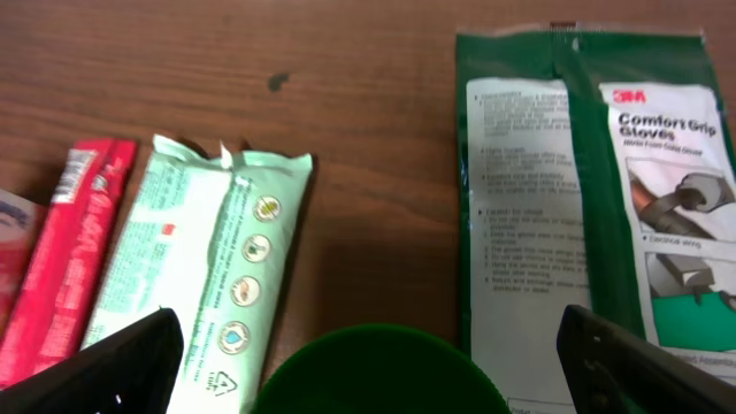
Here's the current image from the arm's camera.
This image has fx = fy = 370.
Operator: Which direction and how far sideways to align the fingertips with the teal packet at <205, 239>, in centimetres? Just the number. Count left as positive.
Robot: +7.0
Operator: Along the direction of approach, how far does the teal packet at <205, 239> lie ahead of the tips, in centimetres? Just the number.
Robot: 6.9
